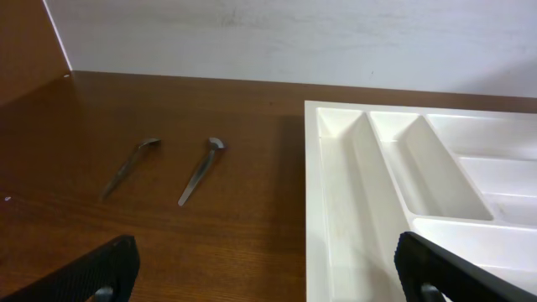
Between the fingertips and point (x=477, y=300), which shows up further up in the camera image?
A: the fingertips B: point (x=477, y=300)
A: the fingertips

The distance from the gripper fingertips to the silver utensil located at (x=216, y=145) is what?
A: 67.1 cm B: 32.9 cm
B: 32.9 cm

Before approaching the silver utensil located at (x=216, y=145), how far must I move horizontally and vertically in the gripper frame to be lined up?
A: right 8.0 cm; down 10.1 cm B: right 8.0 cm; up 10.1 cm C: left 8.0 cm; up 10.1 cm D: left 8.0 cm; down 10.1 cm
D: left 8.0 cm; down 10.1 cm

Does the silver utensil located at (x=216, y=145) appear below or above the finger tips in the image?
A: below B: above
B: above

